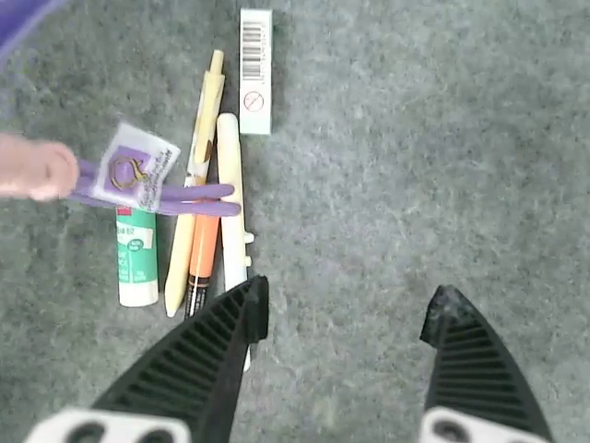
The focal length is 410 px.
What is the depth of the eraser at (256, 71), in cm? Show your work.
Actual span ≈ 1.6 cm
Edges: (239, 71), (271, 71)
Apparent span = 271 - 239 = 32 px
Distance from the camera = focal length · actual span / apparent span = 410 · 1.6 / 32 = 20.5 cm
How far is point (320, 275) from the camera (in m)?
0.24
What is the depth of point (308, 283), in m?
0.24
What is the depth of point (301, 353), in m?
0.24
